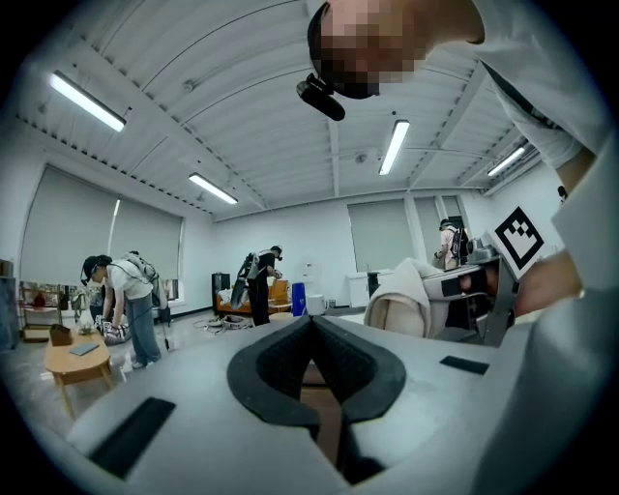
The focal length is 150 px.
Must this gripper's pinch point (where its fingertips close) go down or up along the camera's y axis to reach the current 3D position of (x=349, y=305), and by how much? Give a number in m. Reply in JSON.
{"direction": "down", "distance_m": 1.423}

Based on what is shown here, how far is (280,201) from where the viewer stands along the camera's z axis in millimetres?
3928

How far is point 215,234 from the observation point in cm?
440.4

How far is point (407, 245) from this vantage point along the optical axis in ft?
11.16

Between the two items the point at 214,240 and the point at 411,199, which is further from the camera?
the point at 214,240

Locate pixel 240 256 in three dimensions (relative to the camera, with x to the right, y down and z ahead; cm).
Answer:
(-204.7, 36.3, 409.8)

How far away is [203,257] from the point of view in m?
3.94

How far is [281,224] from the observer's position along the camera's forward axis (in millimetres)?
3997

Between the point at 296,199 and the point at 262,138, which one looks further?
the point at 296,199

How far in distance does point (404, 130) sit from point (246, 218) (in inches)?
170.57

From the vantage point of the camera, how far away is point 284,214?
4034mm

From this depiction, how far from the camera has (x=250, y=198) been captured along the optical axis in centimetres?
331.3

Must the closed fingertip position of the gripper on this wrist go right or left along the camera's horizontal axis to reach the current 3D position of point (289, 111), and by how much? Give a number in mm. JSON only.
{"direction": "left", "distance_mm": 267}

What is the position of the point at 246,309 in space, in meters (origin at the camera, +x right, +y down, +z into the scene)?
(-1.480, 1.538, 3.106)

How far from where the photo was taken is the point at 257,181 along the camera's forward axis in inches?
119.11

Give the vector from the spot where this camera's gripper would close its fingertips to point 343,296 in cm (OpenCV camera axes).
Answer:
(83.5, 121.4, 329.0)

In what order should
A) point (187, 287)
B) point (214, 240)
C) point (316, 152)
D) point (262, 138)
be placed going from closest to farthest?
point (262, 138), point (316, 152), point (187, 287), point (214, 240)

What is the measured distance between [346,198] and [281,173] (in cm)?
184.3

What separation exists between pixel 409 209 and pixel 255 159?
386.5cm

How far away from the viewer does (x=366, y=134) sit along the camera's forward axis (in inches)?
77.67

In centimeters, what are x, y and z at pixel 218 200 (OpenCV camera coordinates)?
(-250.2, -120.9, 354.8)

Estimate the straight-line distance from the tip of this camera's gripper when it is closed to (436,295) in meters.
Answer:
0.15

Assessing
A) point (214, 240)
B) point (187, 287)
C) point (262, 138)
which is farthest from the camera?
point (214, 240)

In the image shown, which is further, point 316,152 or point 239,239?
point 239,239

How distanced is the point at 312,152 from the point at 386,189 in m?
2.21

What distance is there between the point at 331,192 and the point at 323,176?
2.120 ft

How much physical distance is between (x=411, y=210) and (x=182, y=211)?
20.621ft
